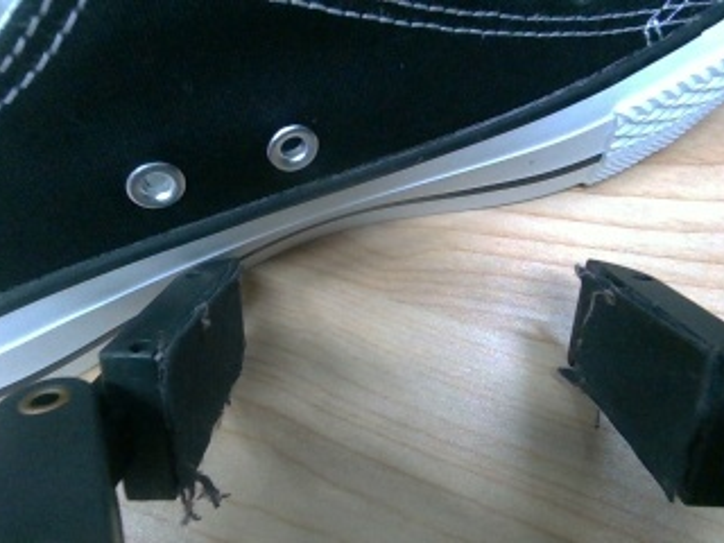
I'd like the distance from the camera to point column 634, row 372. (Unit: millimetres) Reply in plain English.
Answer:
Point column 634, row 372 appears at a camera distance of 75 millimetres.
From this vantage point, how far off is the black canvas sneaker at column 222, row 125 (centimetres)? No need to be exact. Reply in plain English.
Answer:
Relative to the camera, the black canvas sneaker at column 222, row 125 sits at a depth of 7 centimetres.
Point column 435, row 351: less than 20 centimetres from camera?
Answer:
Yes.
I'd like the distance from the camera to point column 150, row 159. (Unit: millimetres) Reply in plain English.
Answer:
Point column 150, row 159 appears at a camera distance of 70 millimetres.
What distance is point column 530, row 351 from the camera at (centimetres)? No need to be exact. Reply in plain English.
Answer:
The camera sees point column 530, row 351 at a depth of 11 centimetres.
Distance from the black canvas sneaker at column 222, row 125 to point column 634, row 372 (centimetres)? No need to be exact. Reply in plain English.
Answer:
Point column 634, row 372 and the black canvas sneaker at column 222, row 125 are 7 centimetres apart.
